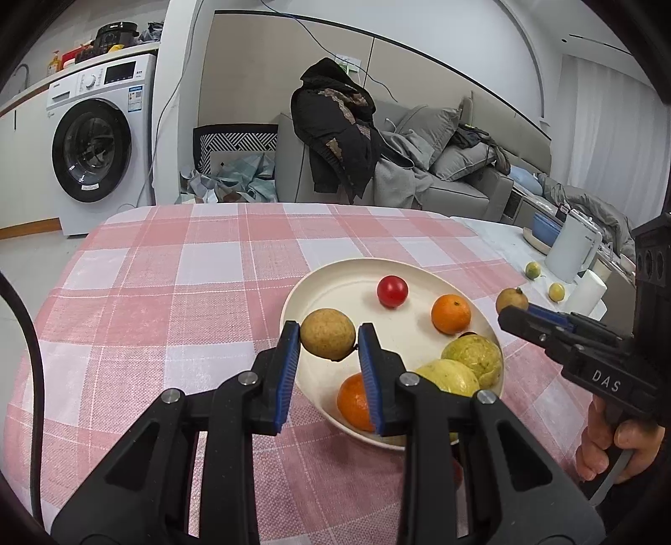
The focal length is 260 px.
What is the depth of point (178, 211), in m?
0.339
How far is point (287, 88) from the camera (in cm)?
131.9
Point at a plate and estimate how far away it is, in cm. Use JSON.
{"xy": [346, 286], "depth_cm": 25.4}
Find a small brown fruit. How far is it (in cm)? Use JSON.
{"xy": [511, 296], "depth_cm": 15.3}
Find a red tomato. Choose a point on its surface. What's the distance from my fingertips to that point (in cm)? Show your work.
Where the fingertips would meet: pixel (328, 329), depth ≈ 13.1 cm
Red tomato: pixel (392, 288), depth ≈ 23.5 cm
Forward = object depth − fingertip depth = 23.5 − 13.1 = 10.4 cm
Right of the fingertips ≈ 6.0 cm
Down from the fingertips ≈ -1.1 cm
Straight-line distance = √(forward² + right² + down²) = √(10.4² + 6.0² + (-1.1)²) = 12.1 cm
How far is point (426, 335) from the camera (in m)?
0.224
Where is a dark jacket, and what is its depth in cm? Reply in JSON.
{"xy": [331, 110], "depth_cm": 80.8}
